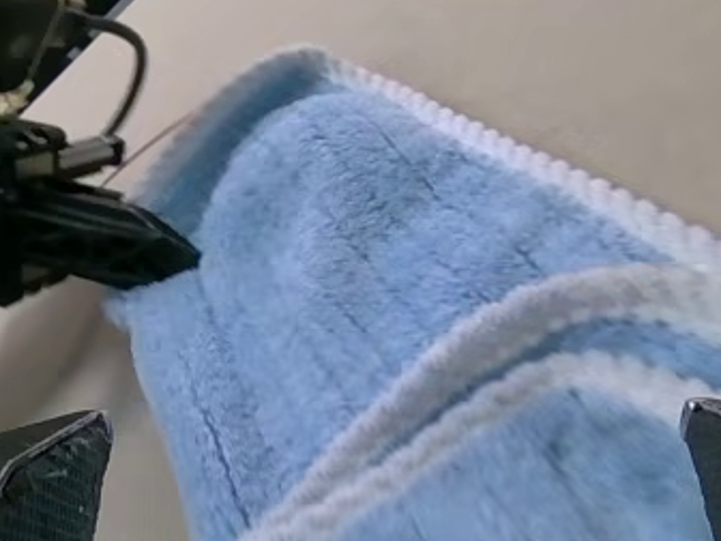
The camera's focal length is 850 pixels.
Check: the surface at column 13, row 168 nearer than 17 cm to camera? -> no
how far away is the surface at column 228, row 273 from the camera in this shot
Answer in a sentence. -> The z-distance from the camera to the surface at column 228, row 273 is 26.1 cm.
Compare the surface at column 698, row 316 with the surface at column 473, row 230: which one is closer to the camera? Answer in a sentence. -> Between the surface at column 698, row 316 and the surface at column 473, row 230, the one closer to the camera is the surface at column 698, row 316.
From the camera, how far is the surface at column 719, row 469? Answer in a sentence. -> The surface at column 719, row 469 has a depth from the camera of 9.2 cm.
With the surface at column 460, row 316 as zero, what's the depth of the surface at column 52, row 132? Answer in a sentence. -> The additional distance from the camera to the surface at column 52, row 132, beyond the surface at column 460, row 316, is 11.8 cm.
